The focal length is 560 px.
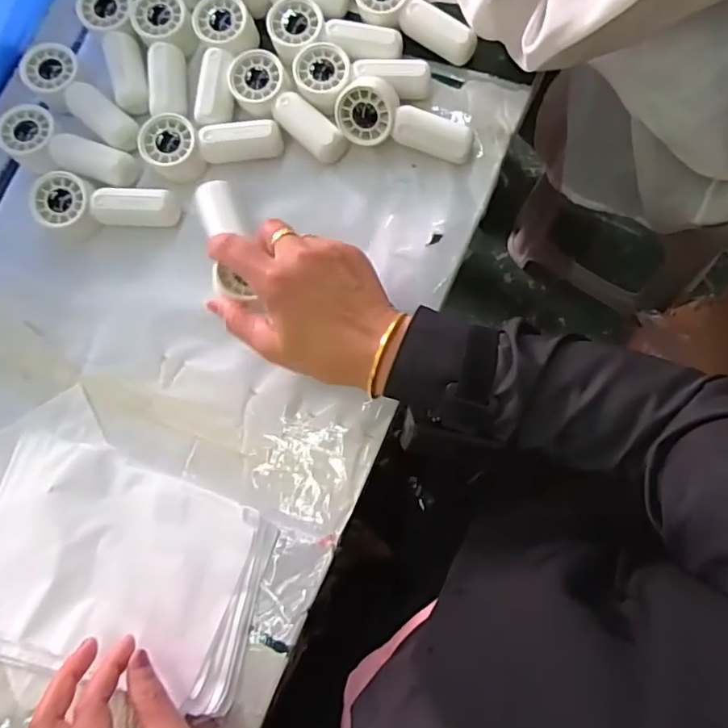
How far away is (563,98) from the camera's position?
57.3cm

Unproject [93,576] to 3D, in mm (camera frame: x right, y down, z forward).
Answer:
(-200, 159, 457)

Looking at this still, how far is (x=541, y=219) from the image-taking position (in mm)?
1004

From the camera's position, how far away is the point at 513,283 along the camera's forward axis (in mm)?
1179

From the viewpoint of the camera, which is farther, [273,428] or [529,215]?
[529,215]

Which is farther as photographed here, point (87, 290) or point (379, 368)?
point (87, 290)

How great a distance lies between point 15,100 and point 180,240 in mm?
207

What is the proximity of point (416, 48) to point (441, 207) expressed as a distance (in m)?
0.145

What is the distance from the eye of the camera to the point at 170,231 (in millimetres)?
481

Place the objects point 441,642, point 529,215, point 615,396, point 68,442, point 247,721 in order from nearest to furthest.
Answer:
point 441,642
point 615,396
point 247,721
point 68,442
point 529,215

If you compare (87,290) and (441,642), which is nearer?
(441,642)

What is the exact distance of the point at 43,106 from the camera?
0.507 metres

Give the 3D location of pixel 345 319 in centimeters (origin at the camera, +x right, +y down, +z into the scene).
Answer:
(-1.0, -3.1, 36.7)

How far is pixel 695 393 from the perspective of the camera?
29.6cm

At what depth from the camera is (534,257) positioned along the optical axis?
1.077 metres

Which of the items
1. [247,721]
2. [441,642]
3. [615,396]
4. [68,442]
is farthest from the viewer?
[68,442]

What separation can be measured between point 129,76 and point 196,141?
0.091m

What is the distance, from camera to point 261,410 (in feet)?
1.499

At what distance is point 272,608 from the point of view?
43.6cm

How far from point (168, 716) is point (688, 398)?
1.248ft

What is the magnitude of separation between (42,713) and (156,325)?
0.879 feet

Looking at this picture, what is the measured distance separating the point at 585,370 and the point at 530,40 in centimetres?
23.6

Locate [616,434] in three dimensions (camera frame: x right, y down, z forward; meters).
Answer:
(0.151, 0.041, 0.317)
